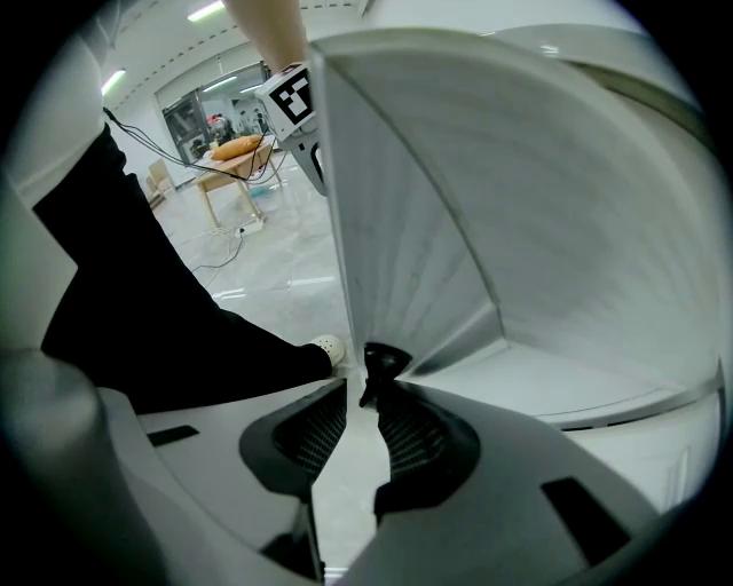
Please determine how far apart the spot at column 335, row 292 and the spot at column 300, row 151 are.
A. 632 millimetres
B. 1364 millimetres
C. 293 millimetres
A.
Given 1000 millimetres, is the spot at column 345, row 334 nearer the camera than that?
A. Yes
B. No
A.
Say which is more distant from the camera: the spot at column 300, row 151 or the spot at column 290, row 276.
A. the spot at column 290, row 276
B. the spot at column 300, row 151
A.
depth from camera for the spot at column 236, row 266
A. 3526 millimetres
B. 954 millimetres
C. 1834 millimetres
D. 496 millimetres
B.
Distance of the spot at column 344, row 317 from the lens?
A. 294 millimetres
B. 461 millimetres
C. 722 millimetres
C.
